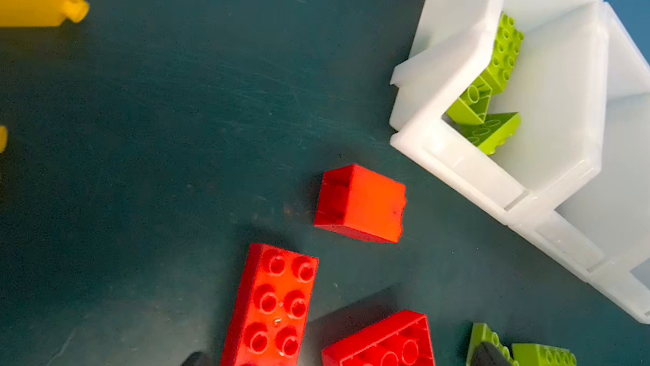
| left or right the red studded brick @ (267, 323) | left |
| range to the overturned red brick @ (378, 365) from gripper tips | 119 mm |
| the red studded brick @ (267, 323) distance along gripper axis | 56 mm |
